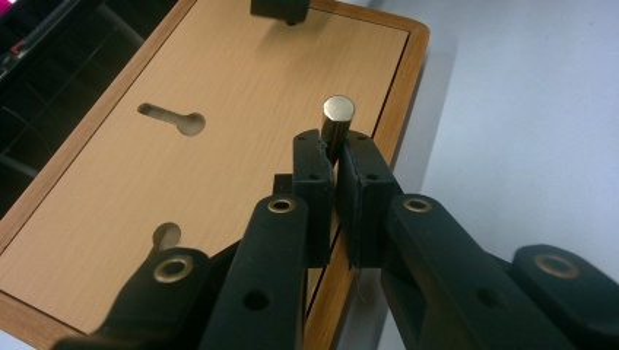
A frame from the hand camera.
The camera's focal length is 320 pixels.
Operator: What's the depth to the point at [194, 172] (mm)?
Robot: 111 millimeters
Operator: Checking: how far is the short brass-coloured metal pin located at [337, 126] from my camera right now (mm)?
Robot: 86 millimeters
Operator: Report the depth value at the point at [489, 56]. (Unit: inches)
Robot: 5.7 inches
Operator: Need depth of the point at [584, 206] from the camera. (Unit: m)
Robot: 0.095 meters
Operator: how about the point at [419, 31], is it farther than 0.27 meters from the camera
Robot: No
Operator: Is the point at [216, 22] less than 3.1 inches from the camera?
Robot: No
